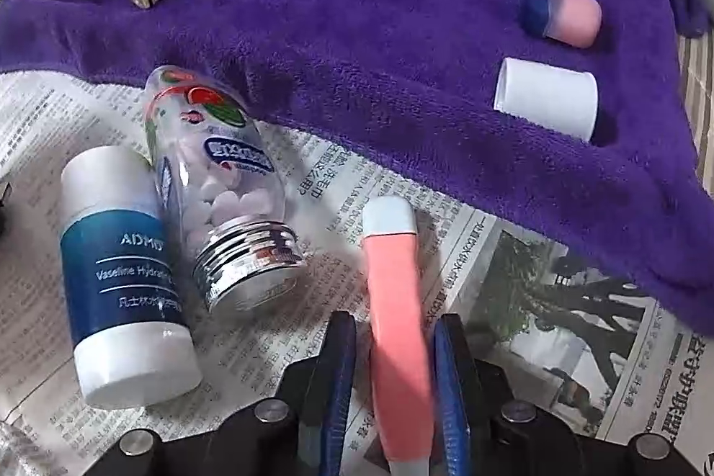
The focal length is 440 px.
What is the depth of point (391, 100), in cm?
12.1
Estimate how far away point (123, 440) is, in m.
0.063
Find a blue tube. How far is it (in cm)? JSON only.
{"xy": [123, 279], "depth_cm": 9.6}
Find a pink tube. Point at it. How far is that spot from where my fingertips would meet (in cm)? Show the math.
Where the fingertips would meet: at (398, 336), depth ≈ 12.9 cm
Pink tube: at (398, 337), depth ≈ 11.5 cm
Forward = object depth - fingertip depth = 11.5 - 12.9 = -1.4 cm
Right of the fingertips ≈ 0.0 cm
Down from the fingertips ≈ -0.4 cm
Distance = √(forward² + right² + down²) = √((-1.4)² + 0.0² + (-0.4)²) = 1.5 cm
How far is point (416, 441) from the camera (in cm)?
10.3
